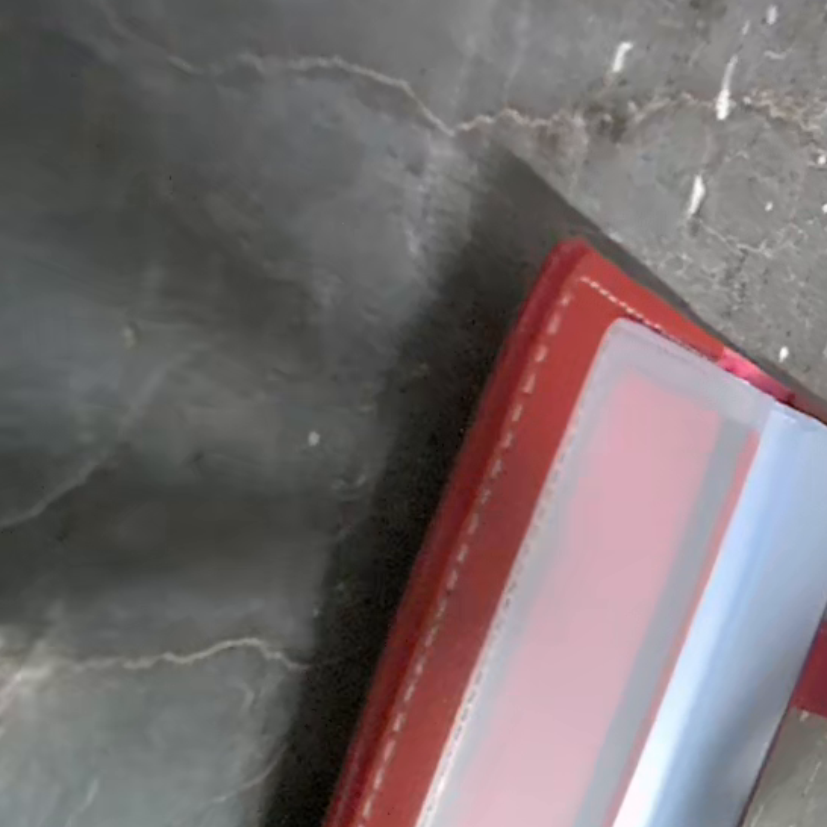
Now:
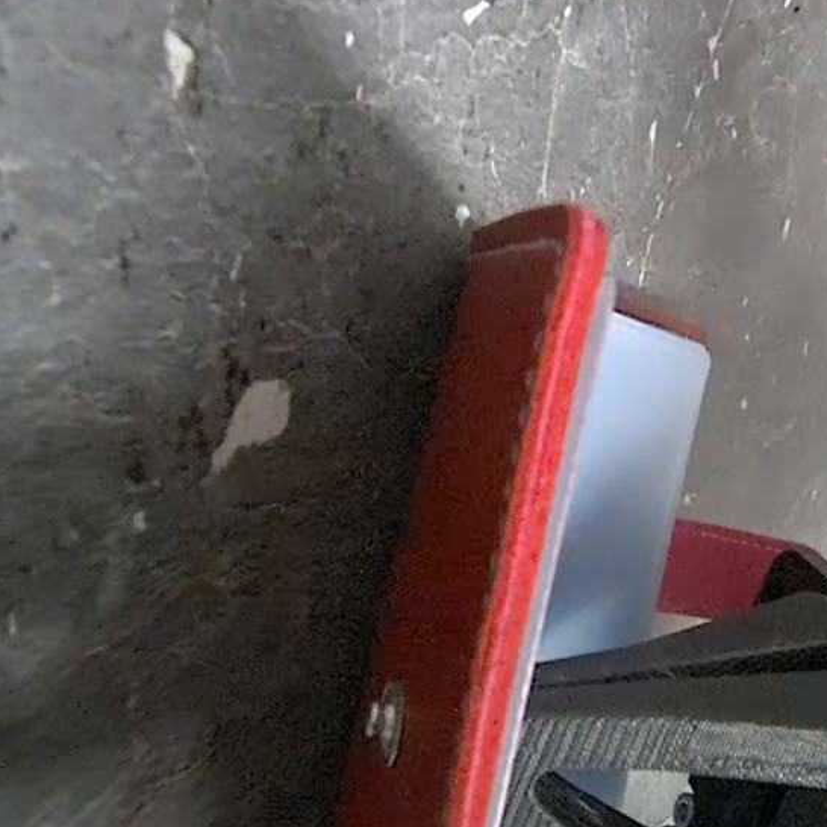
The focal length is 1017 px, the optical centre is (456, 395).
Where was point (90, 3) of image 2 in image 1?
[675, 147]
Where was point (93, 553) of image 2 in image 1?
hidden
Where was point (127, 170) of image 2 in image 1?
[655, 260]
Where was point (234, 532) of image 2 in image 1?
hidden
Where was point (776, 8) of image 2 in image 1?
out of view
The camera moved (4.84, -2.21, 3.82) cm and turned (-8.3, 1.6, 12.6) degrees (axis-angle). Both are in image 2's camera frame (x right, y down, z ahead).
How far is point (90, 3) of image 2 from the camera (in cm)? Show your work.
In image 1: (675, 147)
Lens distortion: small, but non-square pixels can throw off triangulation
Estimated depth ~ 9.0 cm
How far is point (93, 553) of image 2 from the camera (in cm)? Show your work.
In image 1: hidden, so can't triangulate
Estimated depth ~ 10.3 cm
